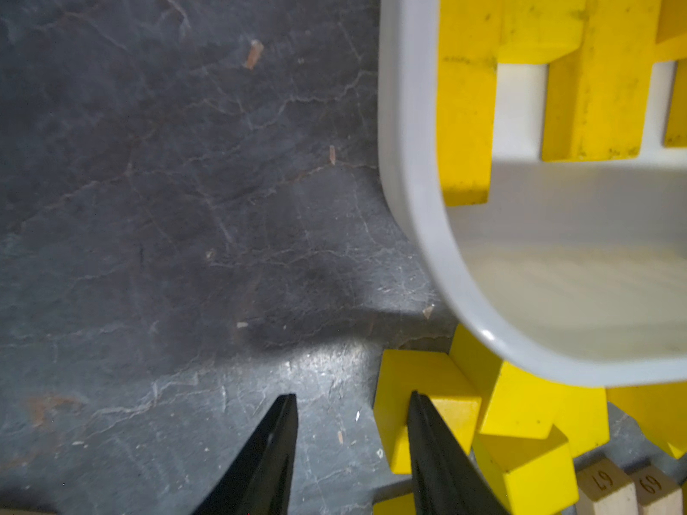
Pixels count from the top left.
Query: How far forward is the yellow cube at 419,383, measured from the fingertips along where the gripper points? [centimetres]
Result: 1.1 cm
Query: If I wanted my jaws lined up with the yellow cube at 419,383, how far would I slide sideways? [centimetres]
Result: 2.6 cm to the right
